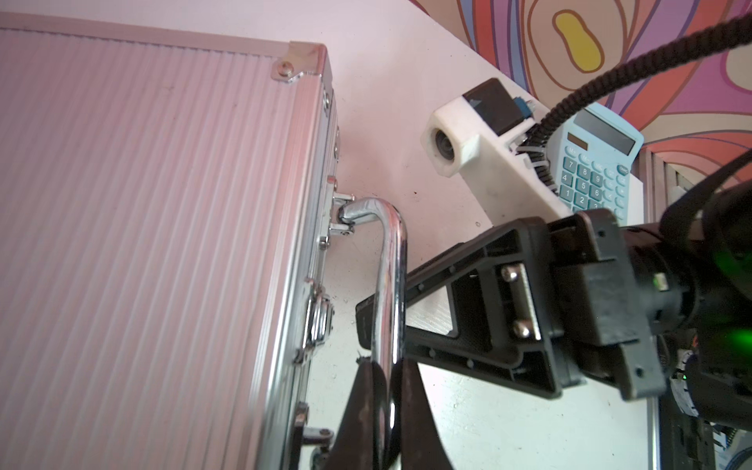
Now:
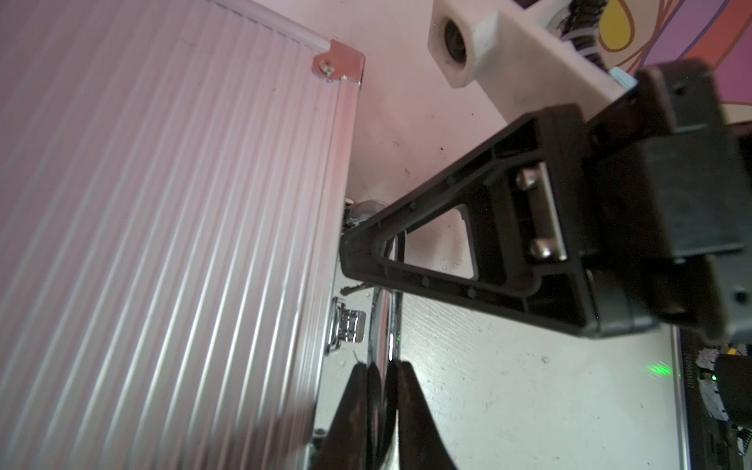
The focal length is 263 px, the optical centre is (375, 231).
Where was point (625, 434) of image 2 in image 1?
[589, 429]
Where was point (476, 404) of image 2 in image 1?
[444, 405]
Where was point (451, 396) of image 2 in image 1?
hidden
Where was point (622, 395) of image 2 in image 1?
[589, 395]
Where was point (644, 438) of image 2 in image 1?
[609, 433]
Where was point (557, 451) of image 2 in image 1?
[520, 443]
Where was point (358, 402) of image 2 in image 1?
on the gripper
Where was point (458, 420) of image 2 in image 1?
hidden
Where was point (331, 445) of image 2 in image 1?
on the gripper
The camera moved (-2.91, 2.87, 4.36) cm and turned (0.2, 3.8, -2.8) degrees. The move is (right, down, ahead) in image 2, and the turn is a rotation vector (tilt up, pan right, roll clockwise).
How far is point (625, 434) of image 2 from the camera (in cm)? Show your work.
Match in image 1: (589, 429)
Lens distortion: small, but non-square pixels can throw off triangulation
Depth by eye ≈ 21.6 cm
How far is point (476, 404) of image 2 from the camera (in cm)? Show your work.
Match in image 1: (444, 405)
Lens distortion: small, but non-square pixels can throw off triangulation
Depth by eye ≈ 16.5 cm
